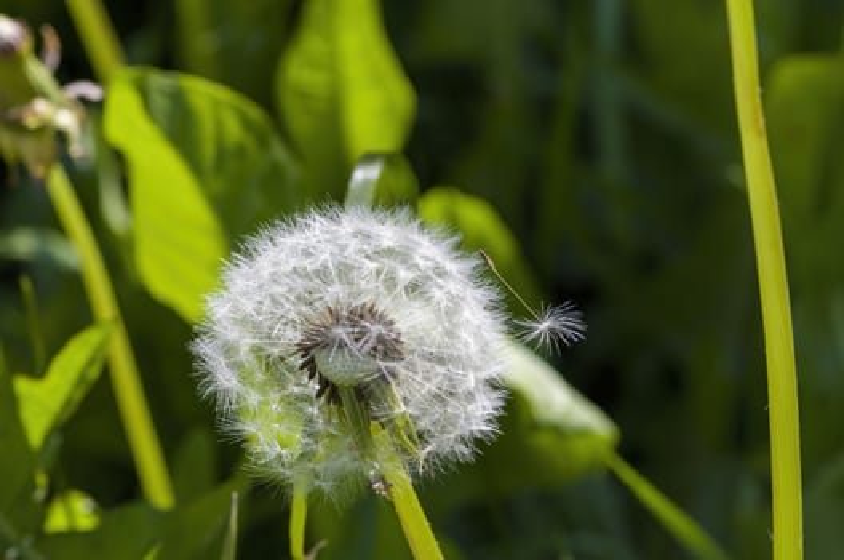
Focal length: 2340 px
Guess how far the green leaf seen at (192, 176) is from the lens. Reply in plain English. Depth: 380 mm.
What's the depth to the vertical plant stalk seen at (117, 346)? Reply in plain English. Roughly 370 mm from the viewpoint.
Straight-line distance, the vertical plant stalk seen at (117, 346) to the green leaf seen at (192, 176)? Reply in plain English. Estimated: 31 mm.
The spot at (529, 108) is how far from the camera? Reply in plain English. Its depth is about 480 mm.
For this image, determine the depth of the spot at (835, 66). Reply in plain English. Its depth is about 424 mm.
If you measured from the camera, would the spot at (748, 108) or the spot at (587, 296) be closer? Reply in plain English. The spot at (748, 108) is closest.
